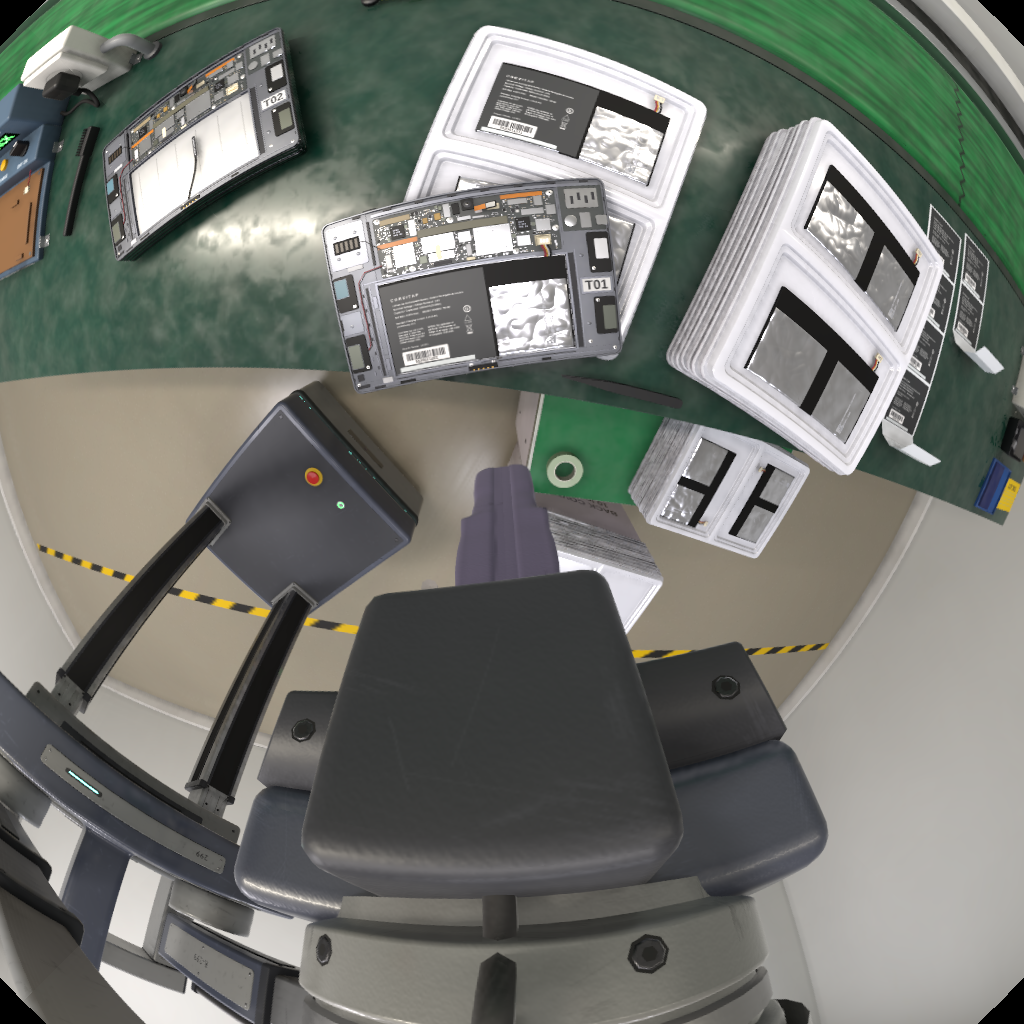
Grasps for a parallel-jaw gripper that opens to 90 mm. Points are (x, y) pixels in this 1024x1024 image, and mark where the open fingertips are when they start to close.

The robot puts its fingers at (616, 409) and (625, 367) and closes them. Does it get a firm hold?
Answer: Yes

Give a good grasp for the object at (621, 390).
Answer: [[615, 404], [624, 371]]

